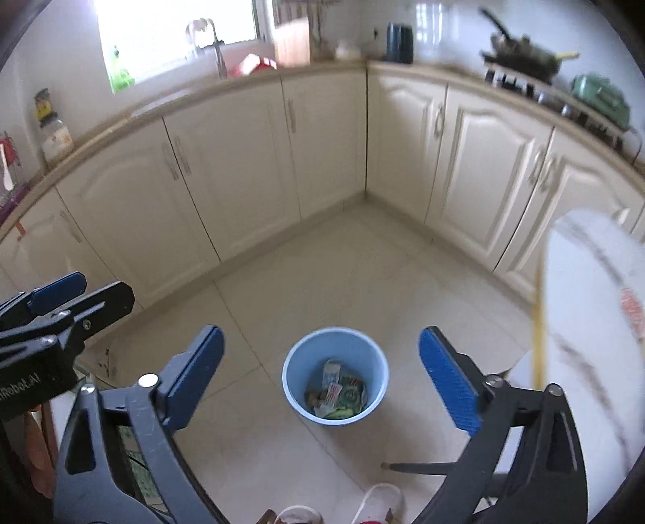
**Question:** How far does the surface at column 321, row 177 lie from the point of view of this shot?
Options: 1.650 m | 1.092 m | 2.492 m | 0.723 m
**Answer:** 1.092 m

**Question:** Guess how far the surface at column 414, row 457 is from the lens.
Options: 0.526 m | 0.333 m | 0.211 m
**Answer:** 0.526 m

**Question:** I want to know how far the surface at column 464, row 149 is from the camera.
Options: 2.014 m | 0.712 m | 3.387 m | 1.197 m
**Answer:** 0.712 m

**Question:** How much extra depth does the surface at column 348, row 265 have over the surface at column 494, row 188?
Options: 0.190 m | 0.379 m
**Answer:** 0.379 m

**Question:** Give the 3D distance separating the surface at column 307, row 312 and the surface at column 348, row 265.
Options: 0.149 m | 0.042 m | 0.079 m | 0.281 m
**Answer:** 0.281 m

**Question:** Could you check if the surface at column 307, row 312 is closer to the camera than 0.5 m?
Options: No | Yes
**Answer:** No

